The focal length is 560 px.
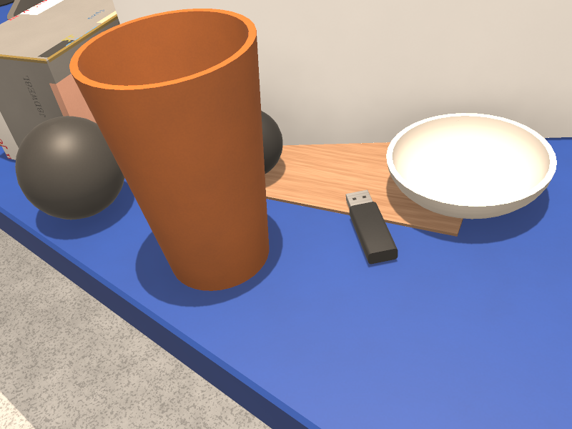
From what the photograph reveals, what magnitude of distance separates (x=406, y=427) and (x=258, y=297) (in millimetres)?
89

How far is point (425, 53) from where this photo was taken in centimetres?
30.3

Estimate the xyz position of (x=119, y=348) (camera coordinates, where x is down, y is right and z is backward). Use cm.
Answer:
(28.2, -35.1, -118.8)

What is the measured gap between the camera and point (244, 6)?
0.981 feet

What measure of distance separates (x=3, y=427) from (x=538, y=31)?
3.762 feet

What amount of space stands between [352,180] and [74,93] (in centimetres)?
16.7

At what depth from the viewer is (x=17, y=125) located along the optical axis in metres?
0.351

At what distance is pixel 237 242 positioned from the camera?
9.87 inches

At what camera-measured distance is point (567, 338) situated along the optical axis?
22.5 cm

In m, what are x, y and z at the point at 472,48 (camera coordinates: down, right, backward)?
(-0.088, 0.099, -0.298)

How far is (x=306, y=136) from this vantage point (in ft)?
1.138

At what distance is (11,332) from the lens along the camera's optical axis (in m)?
1.258

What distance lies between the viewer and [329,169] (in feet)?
1.076

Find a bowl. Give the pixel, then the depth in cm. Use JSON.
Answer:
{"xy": [470, 164], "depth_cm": 30.9}

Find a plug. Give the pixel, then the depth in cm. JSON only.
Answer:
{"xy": [371, 228], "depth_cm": 27.5}

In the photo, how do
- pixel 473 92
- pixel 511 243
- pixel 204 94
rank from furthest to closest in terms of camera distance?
pixel 473 92 > pixel 511 243 > pixel 204 94

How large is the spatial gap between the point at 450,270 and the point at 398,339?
47 millimetres

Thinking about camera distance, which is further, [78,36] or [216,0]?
[78,36]

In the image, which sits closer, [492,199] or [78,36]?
[492,199]
